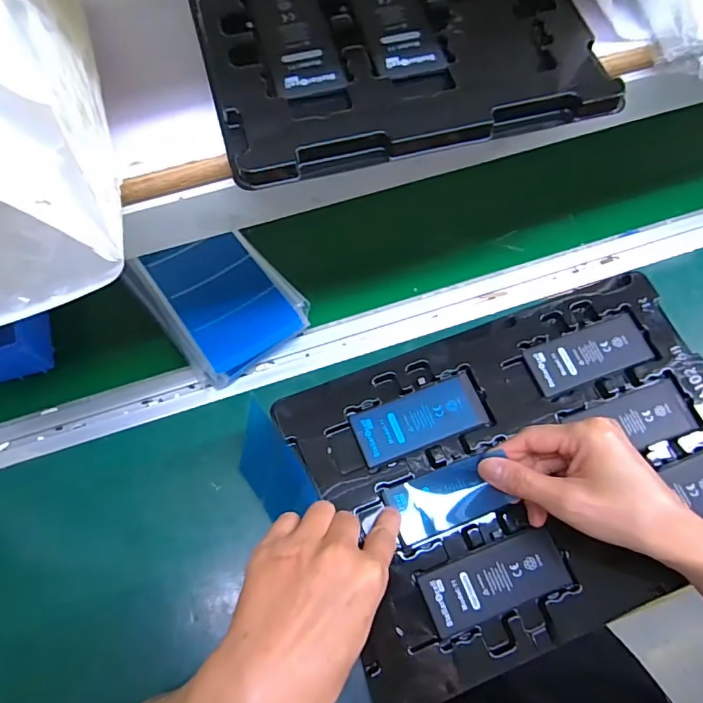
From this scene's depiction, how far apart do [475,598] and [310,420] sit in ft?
0.557

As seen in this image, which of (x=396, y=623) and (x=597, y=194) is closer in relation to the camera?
(x=396, y=623)

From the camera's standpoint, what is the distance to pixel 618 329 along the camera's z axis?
15.67 inches

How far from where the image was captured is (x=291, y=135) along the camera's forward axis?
280mm

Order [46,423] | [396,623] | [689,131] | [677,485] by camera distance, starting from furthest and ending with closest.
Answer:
[689,131]
[46,423]
[677,485]
[396,623]

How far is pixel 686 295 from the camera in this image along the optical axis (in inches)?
20.65

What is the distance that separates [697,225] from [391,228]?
0.401m

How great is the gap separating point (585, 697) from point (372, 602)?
0.369 meters

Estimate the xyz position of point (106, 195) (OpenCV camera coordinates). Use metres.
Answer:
(-0.113, -0.071, 0.232)

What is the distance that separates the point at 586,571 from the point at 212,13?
439 millimetres

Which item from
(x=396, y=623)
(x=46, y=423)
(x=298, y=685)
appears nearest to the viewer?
(x=298, y=685)

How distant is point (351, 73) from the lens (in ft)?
0.984

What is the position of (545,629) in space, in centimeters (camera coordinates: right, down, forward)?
(13.2, 18.9, 30.8)

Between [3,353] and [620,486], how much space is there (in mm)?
492

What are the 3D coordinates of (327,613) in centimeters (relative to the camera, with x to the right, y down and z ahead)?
(-1.2, 12.7, 22.2)

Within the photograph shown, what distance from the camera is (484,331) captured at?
396 mm

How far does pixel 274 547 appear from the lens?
9.85 inches

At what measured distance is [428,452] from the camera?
0.358 meters

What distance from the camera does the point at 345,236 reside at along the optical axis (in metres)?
0.784

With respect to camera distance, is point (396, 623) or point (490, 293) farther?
point (490, 293)

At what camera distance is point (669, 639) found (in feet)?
3.109

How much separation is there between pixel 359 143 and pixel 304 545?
22.3 cm
